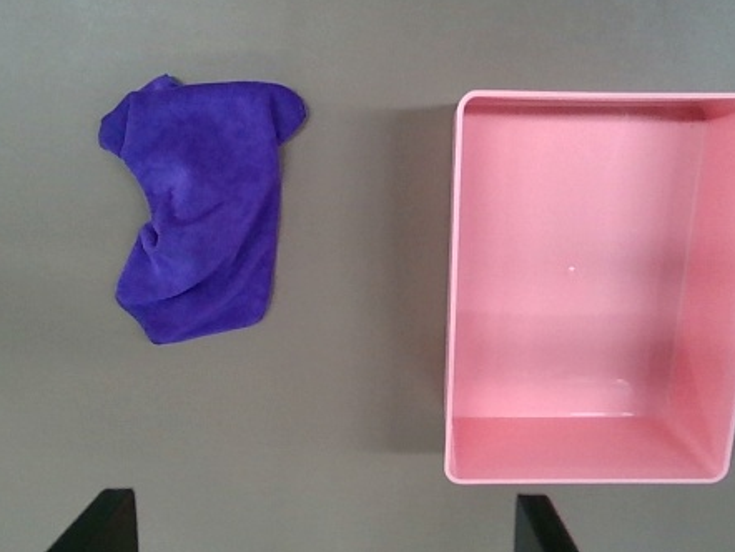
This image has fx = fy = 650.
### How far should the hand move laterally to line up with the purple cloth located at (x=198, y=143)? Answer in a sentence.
Lining my fingers up with the purple cloth located at (x=198, y=143) takes a sideways move of 0.136 m left.

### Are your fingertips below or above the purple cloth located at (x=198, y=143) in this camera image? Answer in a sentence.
The fingertips appear below the purple cloth located at (x=198, y=143) in the camera image.

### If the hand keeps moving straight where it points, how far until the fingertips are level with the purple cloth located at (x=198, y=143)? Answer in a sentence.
Along the gripper's pointing direction, the purple cloth located at (x=198, y=143) lies ahead of the fingertips by 0.403 m.

